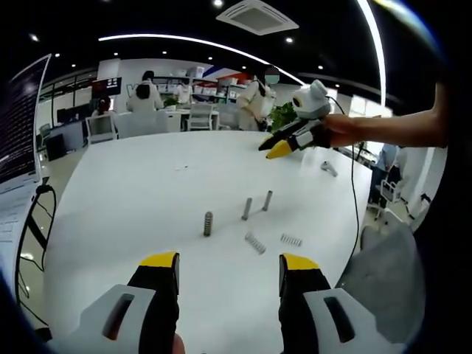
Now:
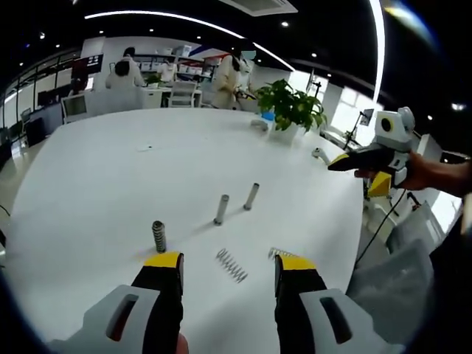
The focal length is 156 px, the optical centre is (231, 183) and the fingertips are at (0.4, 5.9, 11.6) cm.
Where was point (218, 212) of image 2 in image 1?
[245, 210]
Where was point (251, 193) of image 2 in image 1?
[266, 198]
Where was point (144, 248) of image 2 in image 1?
[190, 237]
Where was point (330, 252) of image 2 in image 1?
[334, 243]
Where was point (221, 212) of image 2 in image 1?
[247, 210]
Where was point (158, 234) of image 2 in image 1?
[207, 221]
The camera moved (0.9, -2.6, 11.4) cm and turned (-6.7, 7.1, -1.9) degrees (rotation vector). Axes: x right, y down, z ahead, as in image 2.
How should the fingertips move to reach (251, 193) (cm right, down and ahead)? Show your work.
Same point in image 1: (266, 198)
Lens distortion: too large to triangulate
Depth by eye: about 28.2 cm
Right of the camera = (x - centre x) * depth / focal length = (251 - 231) * 28.2 / 156 = 3.6 cm
Down from the camera = (y - centre y) * depth / focal length = (193 - 183) * 28.2 / 156 = 1.8 cm
From the fingertips = (right, down, depth) - fingertips = (3.6, 1.8, 28.2) - (0.4, 5.9, 11.6) = (3.2, -4.1, 16.6) cm
Between the fingers? no
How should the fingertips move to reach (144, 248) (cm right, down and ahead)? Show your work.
Same point in image 1: (190, 237)
Lens distortion: too large to triangulate
Depth by eye: about 18.1 cm
Right of the camera: about -12.4 cm
Down from the camera: about 9.2 cm
From the fingertips = (right, down, depth) - fingertips = (-12.4, 9.2, 18.1) - (0.4, 5.9, 11.6) = (-12.8, 3.3, 6.5) cm
Between the fingers? no
